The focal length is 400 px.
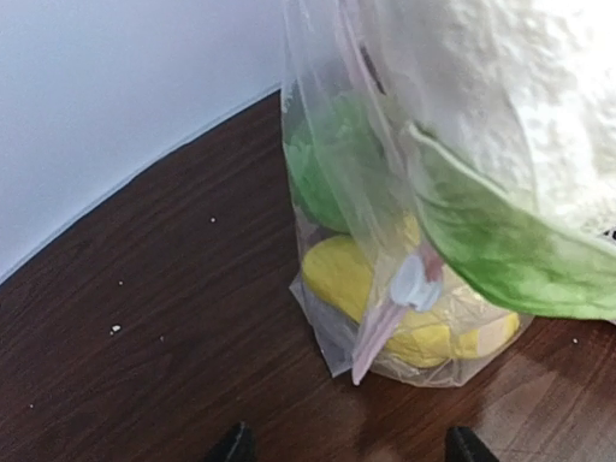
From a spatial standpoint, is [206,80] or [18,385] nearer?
[18,385]

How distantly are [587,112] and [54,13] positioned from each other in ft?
1.48

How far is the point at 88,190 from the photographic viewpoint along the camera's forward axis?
1.514 feet

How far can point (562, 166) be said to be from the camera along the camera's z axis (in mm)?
66

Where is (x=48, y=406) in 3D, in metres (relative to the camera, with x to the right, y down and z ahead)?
(-0.249, 0.162, 0.307)

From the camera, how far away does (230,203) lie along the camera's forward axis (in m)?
0.39

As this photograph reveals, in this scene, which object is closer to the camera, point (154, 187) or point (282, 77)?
point (154, 187)

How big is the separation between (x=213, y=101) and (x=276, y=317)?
0.31 m

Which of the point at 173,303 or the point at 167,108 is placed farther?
the point at 167,108

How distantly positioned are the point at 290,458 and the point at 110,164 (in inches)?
15.55

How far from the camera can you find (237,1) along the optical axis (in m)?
0.42

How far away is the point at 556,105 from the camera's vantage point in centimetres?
6.2

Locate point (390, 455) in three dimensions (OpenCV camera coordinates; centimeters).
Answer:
(5.1, 14.7, 23.3)

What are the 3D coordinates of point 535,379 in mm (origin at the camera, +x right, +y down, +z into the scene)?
(155, 103, 234)

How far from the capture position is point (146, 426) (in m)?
0.28

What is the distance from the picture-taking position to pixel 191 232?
1.254ft

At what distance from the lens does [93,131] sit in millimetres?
423

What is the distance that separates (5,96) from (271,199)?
316 millimetres

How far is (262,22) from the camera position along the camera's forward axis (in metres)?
0.45

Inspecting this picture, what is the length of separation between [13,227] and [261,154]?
335 mm

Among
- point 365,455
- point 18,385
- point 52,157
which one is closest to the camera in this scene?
point 365,455

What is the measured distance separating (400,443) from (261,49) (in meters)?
0.46

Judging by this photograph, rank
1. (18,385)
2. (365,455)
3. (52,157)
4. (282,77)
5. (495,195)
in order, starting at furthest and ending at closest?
(282,77)
(52,157)
(18,385)
(365,455)
(495,195)
